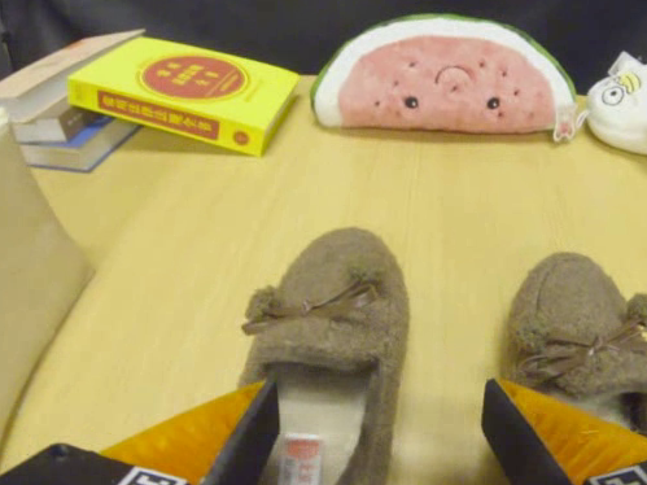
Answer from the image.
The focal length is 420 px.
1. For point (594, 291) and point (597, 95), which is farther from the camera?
Point (597, 95).
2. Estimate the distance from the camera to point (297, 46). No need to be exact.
Roughly 695 mm.
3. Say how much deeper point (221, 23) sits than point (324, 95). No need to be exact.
Roughly 232 mm.
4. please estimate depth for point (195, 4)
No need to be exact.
Roughly 657 mm.
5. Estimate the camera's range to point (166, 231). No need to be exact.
Roughly 355 mm.
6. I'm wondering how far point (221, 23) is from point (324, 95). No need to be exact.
Roughly 420 mm.
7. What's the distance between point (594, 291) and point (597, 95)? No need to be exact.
Roughly 376 mm.
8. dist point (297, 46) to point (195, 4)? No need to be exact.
Roughly 239 mm.
